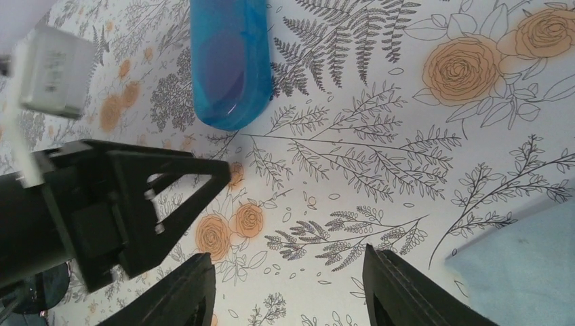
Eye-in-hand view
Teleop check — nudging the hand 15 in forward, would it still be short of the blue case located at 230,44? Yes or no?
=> no
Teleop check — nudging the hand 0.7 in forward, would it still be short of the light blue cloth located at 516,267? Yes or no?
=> yes
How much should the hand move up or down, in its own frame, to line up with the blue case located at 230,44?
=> 2.4 in up
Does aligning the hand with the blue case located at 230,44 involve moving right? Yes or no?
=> no
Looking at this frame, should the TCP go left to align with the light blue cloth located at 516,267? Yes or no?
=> no
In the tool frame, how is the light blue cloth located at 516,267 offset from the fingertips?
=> 4.3 in to the right, 1.4 in down and 1.5 in forward
